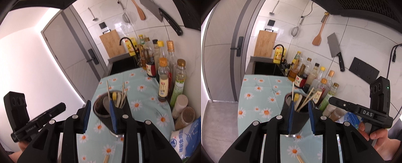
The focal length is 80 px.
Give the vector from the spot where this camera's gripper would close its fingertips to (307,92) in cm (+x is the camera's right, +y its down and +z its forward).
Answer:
(4.1, 3.4, 47.3)

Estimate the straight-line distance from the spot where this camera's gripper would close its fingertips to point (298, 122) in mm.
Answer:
131

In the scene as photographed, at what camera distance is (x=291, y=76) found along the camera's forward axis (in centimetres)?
72.1

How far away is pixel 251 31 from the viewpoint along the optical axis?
0.670 metres

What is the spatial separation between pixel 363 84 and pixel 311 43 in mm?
568

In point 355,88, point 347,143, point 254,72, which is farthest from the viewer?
point 254,72

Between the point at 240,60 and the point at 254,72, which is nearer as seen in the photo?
the point at 254,72

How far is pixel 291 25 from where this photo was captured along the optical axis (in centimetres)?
87.4

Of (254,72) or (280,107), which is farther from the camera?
(254,72)

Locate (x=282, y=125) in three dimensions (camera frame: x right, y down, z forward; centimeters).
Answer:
(-2.0, 4.2, 6.9)

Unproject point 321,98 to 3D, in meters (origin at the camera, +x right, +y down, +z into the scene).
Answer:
(0.132, 0.097, 0.501)

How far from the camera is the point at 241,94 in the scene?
0.355 m

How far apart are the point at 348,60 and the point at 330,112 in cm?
32.6

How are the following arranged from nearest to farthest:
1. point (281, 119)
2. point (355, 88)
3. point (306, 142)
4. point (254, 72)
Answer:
point (281, 119) → point (306, 142) → point (355, 88) → point (254, 72)

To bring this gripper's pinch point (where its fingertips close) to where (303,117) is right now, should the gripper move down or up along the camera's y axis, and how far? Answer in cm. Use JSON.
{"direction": "down", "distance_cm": 6.5}

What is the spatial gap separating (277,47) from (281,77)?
52.8 centimetres

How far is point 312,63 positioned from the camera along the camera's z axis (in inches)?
25.75

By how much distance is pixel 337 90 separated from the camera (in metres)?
0.456

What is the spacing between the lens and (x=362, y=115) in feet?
0.321

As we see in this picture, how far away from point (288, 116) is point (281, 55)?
1059mm

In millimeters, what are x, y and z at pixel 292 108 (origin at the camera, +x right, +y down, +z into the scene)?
(-13, 33, 98)

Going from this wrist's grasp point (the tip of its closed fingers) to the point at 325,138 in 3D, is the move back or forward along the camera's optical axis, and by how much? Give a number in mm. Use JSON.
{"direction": "back", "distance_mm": 80}

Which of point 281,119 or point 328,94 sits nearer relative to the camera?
point 281,119

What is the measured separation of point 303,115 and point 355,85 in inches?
13.40

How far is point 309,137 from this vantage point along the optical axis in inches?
11.47

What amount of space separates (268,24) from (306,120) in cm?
111.3

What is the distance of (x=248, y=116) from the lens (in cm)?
26.6
